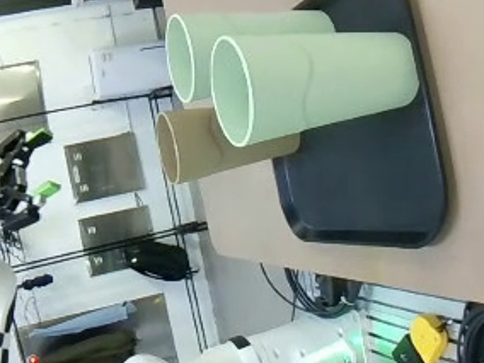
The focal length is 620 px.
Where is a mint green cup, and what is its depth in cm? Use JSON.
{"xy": [276, 84], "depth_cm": 43.6}
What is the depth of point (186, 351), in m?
4.464
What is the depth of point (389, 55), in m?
0.480
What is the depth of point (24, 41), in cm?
408.8
